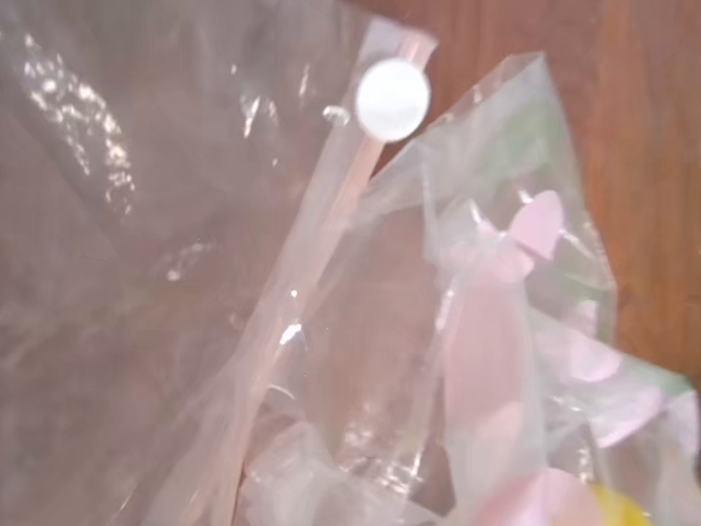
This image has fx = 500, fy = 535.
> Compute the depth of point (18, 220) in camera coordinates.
Approx. 12.2 cm.
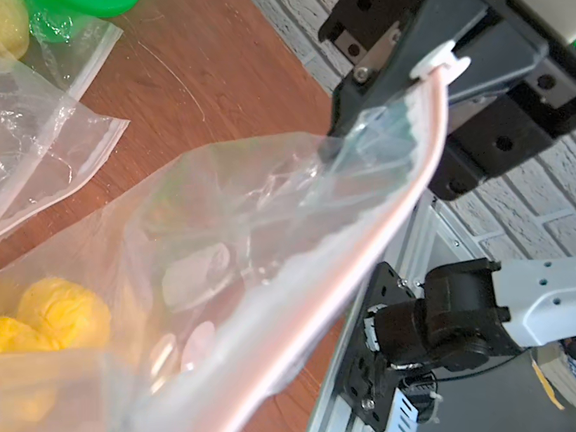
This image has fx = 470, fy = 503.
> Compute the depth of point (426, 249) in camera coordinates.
Approx. 77.3 cm.
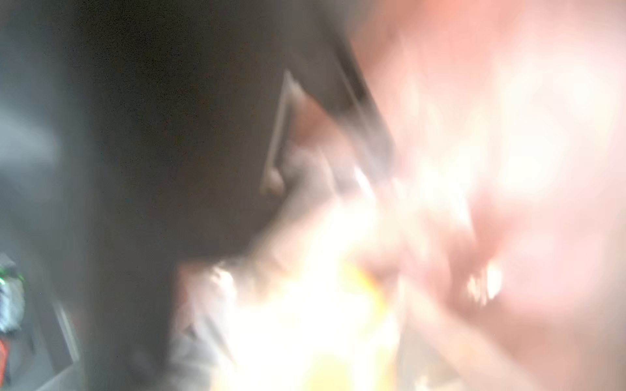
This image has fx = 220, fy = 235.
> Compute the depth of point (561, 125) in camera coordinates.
Approx. 7.9 cm.
